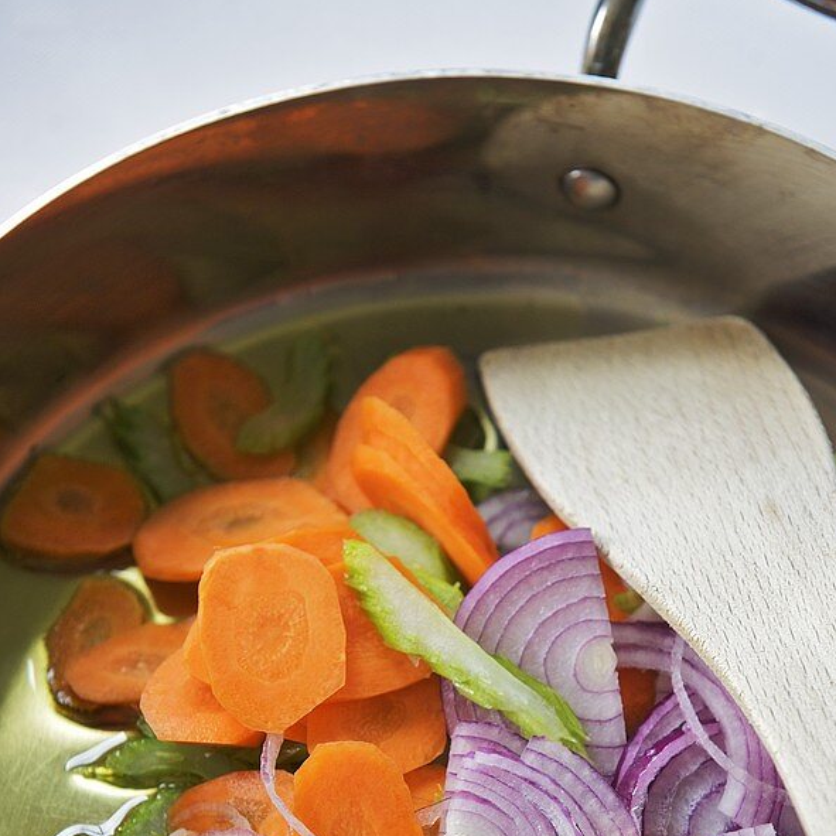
Tell me which of the spot at x=399, y=320 and the green celery slice seen at x=454, y=649 is more distant from the lens. the spot at x=399, y=320
What's the straight distance from the sliced carrot seen at x=225, y=524 over to the green celery slice seen at x=454, y=649? Answer in mm. 68 millimetres
Which one is closer up, the spot at x=494, y=126 or the spot at x=222, y=27? the spot at x=494, y=126
how far the spot at x=494, y=126 from the spot at x=222, y=27
Answer in mm. 123 millimetres
Roughly how far is the spot at x=630, y=154 from the spot at x=399, y=320 in the actual scene? Answer in mm. 68 millimetres
From where this photo was taken, how far away is the sliced carrot seen at x=225, y=524? Answer in mm. 470 millimetres
How far off is the spot at x=630, y=154 from whoever took this picture? Answer in mm. 487 millimetres
